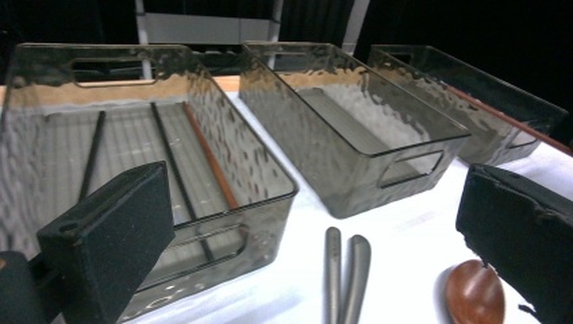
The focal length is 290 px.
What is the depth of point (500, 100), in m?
0.47
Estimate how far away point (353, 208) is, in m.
0.27
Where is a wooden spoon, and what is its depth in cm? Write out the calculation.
Position in the image: (473, 297)
Endpoints: (445, 291), (503, 291)
Size in pixels = 503 - 445 = 58 px
Actual size ≈ 4.5 cm
Distance = focal length × actual size / size in pixels = 290 × 4.5 / 58 = 22.5 cm
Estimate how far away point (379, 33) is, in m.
1.47
